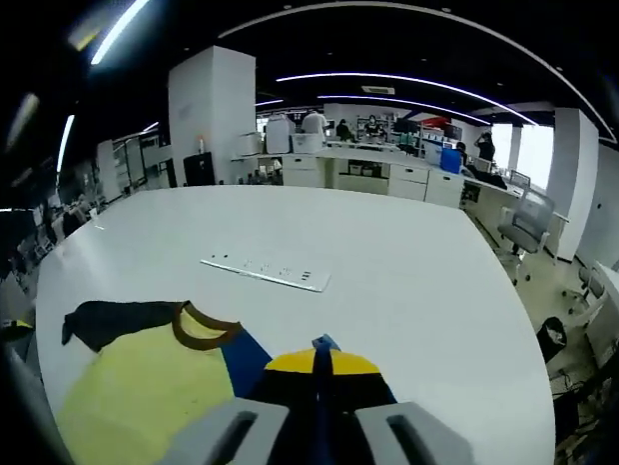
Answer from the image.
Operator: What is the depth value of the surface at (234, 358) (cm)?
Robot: 22.9
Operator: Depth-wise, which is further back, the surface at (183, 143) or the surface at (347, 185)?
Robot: surface at (347, 185)
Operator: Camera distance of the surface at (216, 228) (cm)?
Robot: 59.4
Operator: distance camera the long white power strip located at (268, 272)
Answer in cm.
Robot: 40.4
